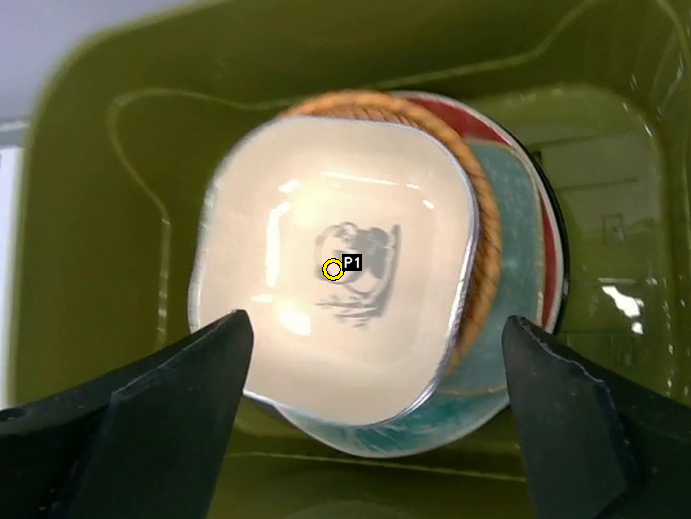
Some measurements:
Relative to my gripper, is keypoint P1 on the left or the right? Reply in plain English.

Should be left.

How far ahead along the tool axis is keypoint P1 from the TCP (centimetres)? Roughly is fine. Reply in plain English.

It's 8 centimetres.

